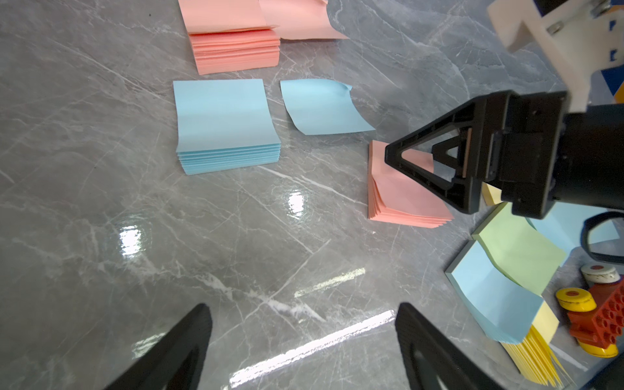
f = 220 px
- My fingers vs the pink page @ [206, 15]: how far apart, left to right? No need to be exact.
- left: 9 centimeters
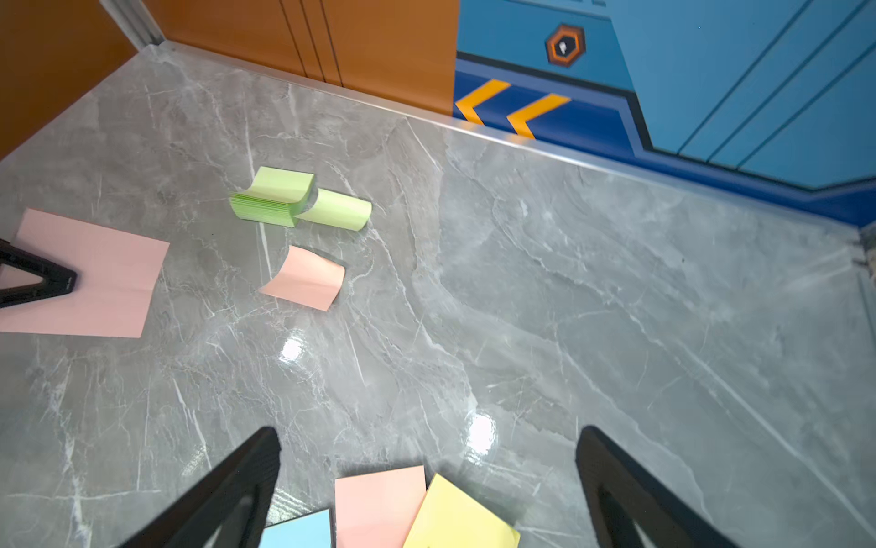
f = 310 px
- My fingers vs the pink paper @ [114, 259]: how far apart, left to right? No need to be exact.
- left: 24 centimeters
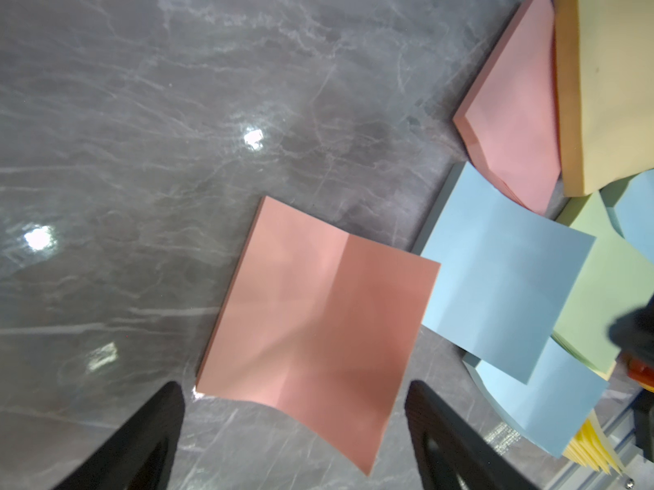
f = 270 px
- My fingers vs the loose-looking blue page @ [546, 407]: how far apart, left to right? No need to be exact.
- right: 15 centimeters
